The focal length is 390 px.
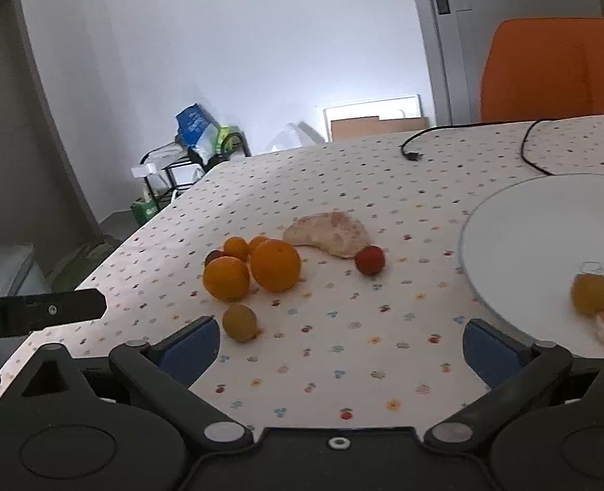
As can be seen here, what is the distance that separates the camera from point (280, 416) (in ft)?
0.699

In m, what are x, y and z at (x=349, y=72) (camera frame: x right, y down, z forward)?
(0.211, -0.809, 1.687)

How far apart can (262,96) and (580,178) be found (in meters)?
1.840

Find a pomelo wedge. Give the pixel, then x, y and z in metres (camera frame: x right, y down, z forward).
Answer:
[331,235], at (0.027, -0.009, 0.351)

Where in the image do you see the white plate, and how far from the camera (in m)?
[537,222], 0.265 m

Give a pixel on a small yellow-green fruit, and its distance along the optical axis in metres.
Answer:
(240, 322), 0.275 metres

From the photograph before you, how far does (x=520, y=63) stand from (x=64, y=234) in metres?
2.874

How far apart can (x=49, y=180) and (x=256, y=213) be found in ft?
8.488

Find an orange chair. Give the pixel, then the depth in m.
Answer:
[583,71], 0.564 m

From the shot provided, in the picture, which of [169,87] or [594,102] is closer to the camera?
[594,102]

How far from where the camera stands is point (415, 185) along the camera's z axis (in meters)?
0.415

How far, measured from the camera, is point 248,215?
0.467 m

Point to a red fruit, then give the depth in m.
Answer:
(370, 260), 0.298 m

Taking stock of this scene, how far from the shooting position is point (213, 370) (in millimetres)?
263

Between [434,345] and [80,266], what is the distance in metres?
2.683

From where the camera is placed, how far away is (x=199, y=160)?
81.30 inches

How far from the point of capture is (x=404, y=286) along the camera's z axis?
282 millimetres

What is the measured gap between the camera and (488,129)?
1.649 feet

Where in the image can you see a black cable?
[523,149]

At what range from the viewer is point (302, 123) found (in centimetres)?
191.2

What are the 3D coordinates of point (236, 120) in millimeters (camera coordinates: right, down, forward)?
(-364, -678, 2026)

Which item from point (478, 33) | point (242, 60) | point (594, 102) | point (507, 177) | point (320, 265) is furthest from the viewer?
point (242, 60)

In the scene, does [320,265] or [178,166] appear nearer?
[320,265]
